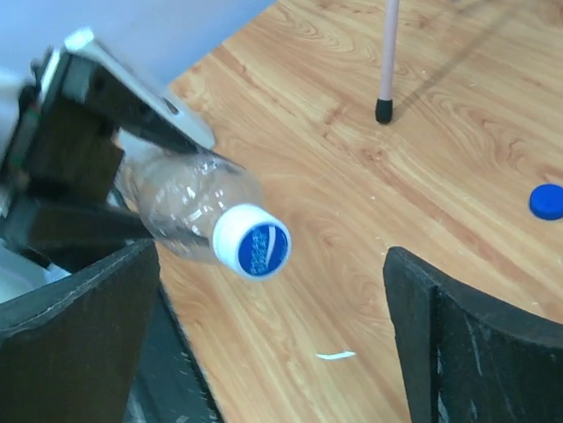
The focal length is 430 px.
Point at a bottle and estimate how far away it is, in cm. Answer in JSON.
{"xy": [195, 197], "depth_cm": 21.4}
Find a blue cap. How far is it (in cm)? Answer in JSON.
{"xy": [550, 202], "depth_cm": 35.3}
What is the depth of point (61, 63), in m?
0.193
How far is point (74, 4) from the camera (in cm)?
62.3
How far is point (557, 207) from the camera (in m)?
0.348
